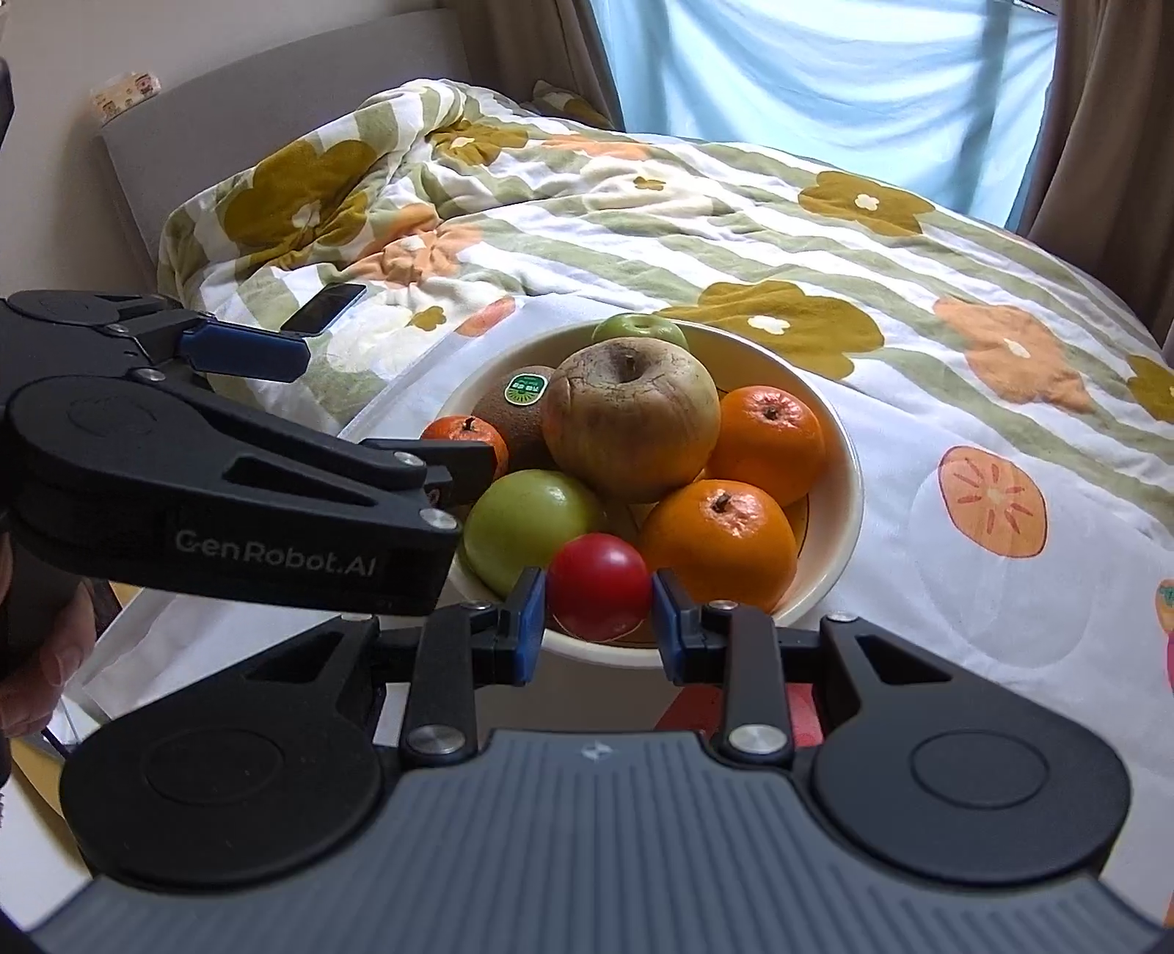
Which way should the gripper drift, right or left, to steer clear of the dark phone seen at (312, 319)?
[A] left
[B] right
[B]
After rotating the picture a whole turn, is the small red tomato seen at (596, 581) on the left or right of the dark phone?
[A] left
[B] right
[B]
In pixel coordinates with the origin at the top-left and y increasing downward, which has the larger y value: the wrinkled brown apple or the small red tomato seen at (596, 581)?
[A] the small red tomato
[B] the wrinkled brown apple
[A]
